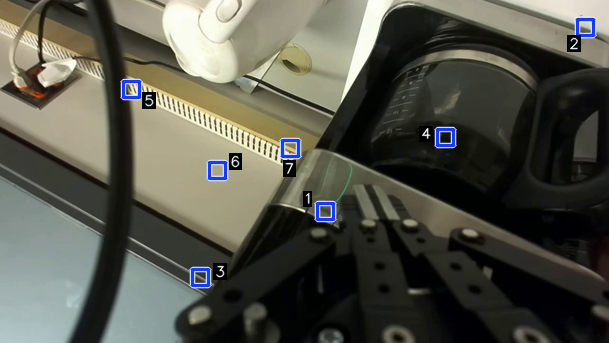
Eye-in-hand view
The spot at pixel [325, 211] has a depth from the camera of 0.187 m.
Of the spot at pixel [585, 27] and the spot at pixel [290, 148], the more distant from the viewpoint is the spot at pixel [290, 148].
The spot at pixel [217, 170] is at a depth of 0.681 m.
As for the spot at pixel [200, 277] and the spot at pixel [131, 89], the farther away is the spot at pixel [131, 89].
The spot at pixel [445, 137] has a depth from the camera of 0.258 m.
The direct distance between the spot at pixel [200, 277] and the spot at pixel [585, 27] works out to 0.578 m.
